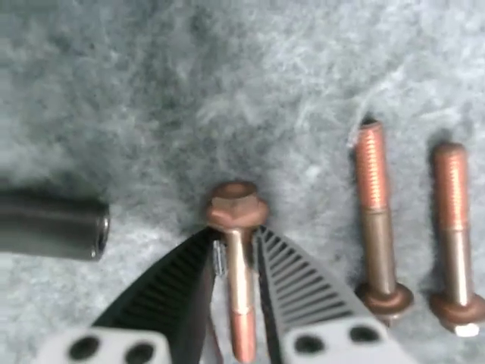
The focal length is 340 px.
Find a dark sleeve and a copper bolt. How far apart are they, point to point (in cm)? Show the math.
Dark sleeve: at (53, 224), depth ≈ 10.9 cm
Copper bolt: at (239, 265), depth ≈ 11.8 cm
Difference across the image ≈ 6.1 cm
Depth difference = 11.8 − 10.9 = 0.9 cm
Distance = √(difference across the image² + depth difference²) = √(6.1² + 0.9²) = 6.2 cm
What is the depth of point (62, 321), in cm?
13.2
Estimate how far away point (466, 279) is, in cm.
12.9
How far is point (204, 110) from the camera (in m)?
0.109
